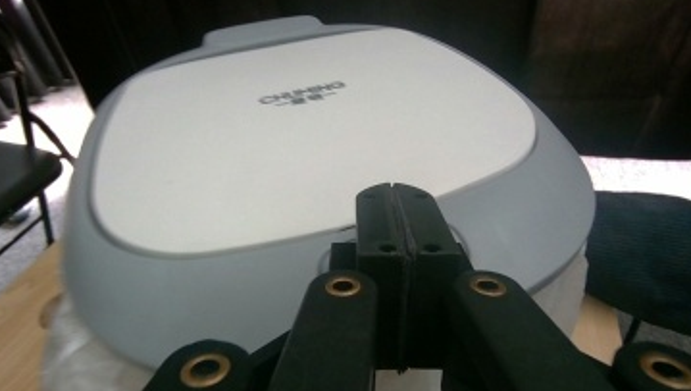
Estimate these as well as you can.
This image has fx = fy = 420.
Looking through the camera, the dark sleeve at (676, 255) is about 33cm away.
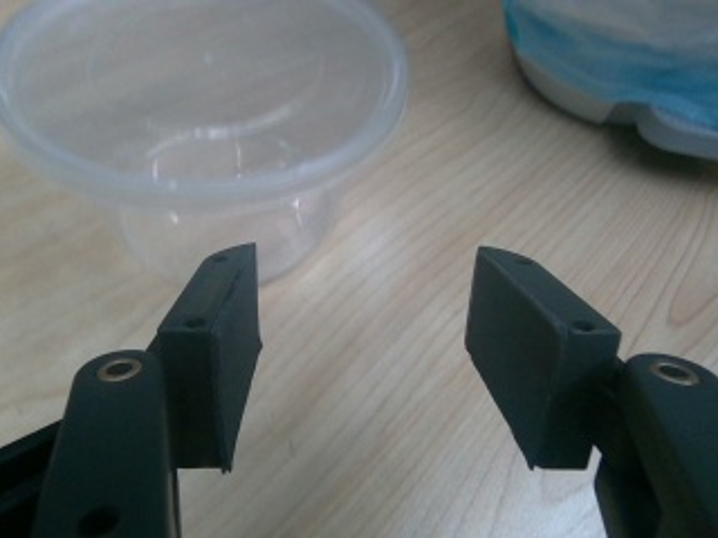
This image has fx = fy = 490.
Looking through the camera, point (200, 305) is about 8cm away.
